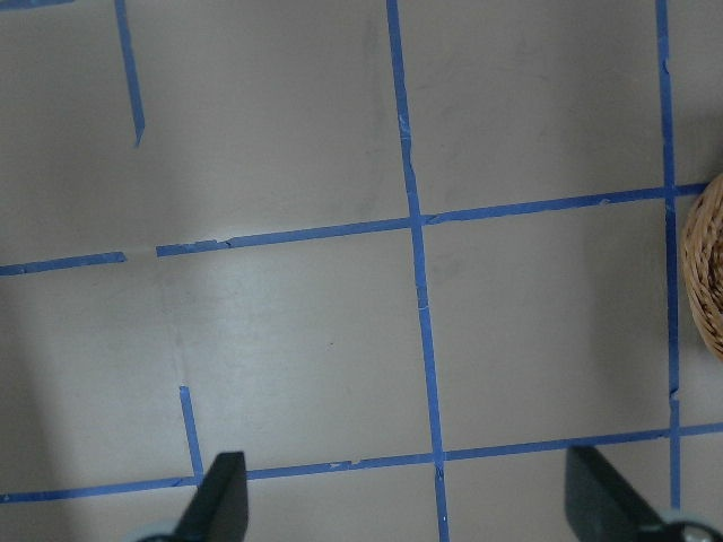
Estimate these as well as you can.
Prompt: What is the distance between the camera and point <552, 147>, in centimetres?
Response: Roughly 48.0 centimetres.

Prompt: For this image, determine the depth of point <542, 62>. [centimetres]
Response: Roughly 46.8 centimetres.

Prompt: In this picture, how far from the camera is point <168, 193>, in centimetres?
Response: Roughly 49.2 centimetres.

